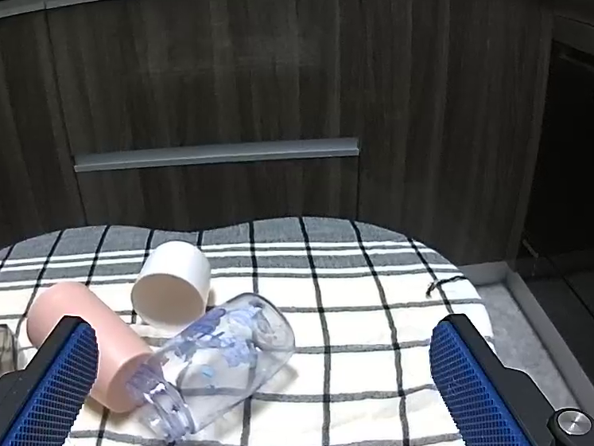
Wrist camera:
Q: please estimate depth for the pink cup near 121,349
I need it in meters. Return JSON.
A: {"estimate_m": 0.341}
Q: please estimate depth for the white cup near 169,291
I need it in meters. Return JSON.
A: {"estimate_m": 0.418}
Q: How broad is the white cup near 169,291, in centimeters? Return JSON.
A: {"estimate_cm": 6.3}
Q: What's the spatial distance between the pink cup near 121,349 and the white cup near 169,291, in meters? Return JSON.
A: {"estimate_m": 0.085}
